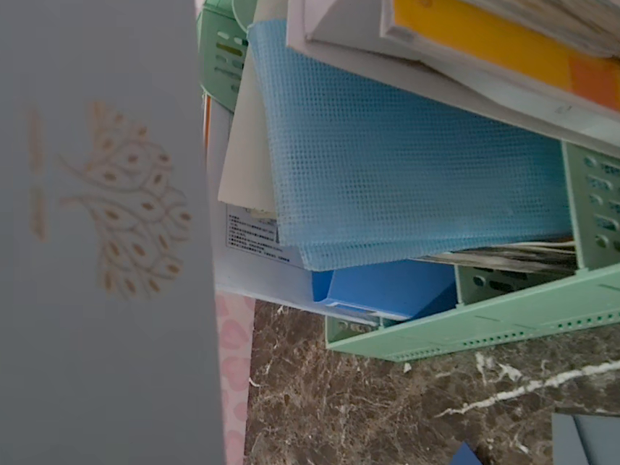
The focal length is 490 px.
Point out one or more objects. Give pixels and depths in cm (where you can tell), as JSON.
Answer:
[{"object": "green rack", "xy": [609, 308], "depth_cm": 37.1}, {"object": "envelope", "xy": [82, 330]}, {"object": "white sheet", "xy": [255, 239], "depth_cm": 40.6}, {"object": "gold tree emblem", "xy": [131, 203]}]

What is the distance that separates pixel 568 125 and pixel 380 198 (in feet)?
0.38

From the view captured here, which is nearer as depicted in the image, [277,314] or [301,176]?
[301,176]

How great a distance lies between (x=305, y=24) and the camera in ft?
0.89

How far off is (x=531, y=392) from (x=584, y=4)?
10.93 inches

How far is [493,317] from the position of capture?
39.4cm

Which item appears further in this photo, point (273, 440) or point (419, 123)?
point (273, 440)

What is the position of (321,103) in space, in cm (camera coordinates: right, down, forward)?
(0.2, -7.1, 32.2)

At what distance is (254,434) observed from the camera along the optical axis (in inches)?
30.72

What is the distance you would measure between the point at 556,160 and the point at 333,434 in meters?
0.38

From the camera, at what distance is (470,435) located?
1.523ft

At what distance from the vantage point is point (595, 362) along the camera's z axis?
1.319 ft

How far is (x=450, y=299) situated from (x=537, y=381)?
3.29 inches

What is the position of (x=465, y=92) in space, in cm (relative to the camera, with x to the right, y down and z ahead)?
(7.9, -6.9, 31.7)

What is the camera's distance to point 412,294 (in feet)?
1.40

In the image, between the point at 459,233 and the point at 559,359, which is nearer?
the point at 459,233

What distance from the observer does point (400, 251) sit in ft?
1.05

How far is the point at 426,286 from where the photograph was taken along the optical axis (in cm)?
43.2
